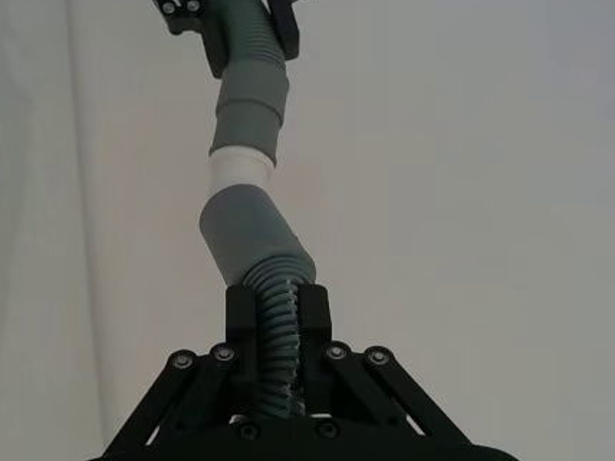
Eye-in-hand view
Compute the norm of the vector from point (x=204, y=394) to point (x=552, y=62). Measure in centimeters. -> 46.7
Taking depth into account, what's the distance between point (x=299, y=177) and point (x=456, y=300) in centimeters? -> 17.5
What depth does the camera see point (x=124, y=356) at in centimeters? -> 51.5
